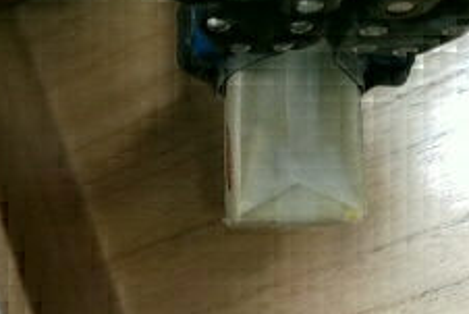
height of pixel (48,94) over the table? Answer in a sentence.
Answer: Its height is 0.0 inches.
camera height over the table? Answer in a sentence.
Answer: It's 9.0 inches up.
